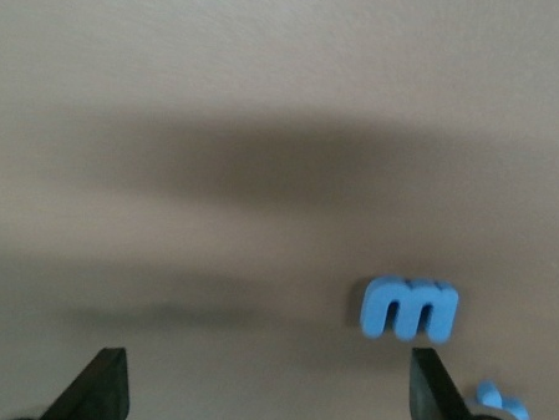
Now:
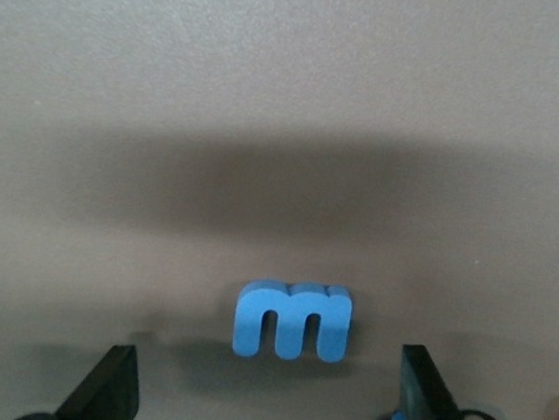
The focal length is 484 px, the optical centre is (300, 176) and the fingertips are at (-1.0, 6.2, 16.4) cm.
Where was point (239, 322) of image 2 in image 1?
[369, 310]
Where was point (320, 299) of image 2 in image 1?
[434, 293]
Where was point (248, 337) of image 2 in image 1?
[375, 322]
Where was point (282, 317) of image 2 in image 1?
[404, 307]
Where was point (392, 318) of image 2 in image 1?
[487, 307]
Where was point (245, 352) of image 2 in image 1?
[372, 334]
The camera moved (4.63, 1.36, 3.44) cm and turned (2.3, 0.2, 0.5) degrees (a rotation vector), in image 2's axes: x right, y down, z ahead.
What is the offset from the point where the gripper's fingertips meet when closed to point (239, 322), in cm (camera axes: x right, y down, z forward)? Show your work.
Same point in image 1: (369, 310)
Lens distortion: small
Corrected for the turn = (369, 310) rotated by (-2.3, -0.2, -0.5) degrees = (369, 330)
Disparity in x = 369 - 239 = 130 px
Pixels from centre = 369 - 300 = 69 px
Depth = (focal length · move right - pixels from centre · move ahead) / disparity = (484 · 4.63 - 69 · 3.44) / 130 = (2240.92 - 237.36) / 130 = 2003.56 / 130 = 15.4 cm
Right of the camera = (x - centre x) · depth / focal length = (239 - 300) · 15.4 / 484 = -1.9 cm
Down from the camera = (y - centre y) · depth / focal length = (322 - 176) · 15.4 / 484 = 4.6 cm
From the fingertips = (right, down, depth) - fingertips = (-1.9, 4.6, 15.4) - (-1.0, 6.2, 16.4) = (-0.9, -1.6, -1.0) cm
Between the fingers? maybe
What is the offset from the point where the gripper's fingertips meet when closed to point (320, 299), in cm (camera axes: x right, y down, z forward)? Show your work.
Same point in image 1: (434, 293)
Lens distortion: small
Corrected for the turn = (434, 293) rotated by (-2.3, -0.2, -0.5) degrees = (435, 312)
Disparity in x = 435 - 320 = 115 px
Pixels from centre = 435 - 300 = 135 px
Depth = (focal length · move right - pixels from centre · move ahead) / disparity = (484 · 4.63 - 135 · 3.44) / 115 = (2240.92 - 464.4) / 115 = 1776.52 / 115 = 15.4 cm
Right of the camera = (x - centre x) · depth / focal length = (320 - 300) · 15.4 / 484 = 0.6 cm
Down from the camera = (y - centre y) · depth / focal length = (299 - 176) · 15.4 / 484 = 3.9 cm
From the fingertips = (right, down, depth) - fingertips = (0.6, 3.9, 15.4) - (-1.0, 6.2, 16.4) = (1.6, -2.3, -1.0) cm
Between the fingers? no
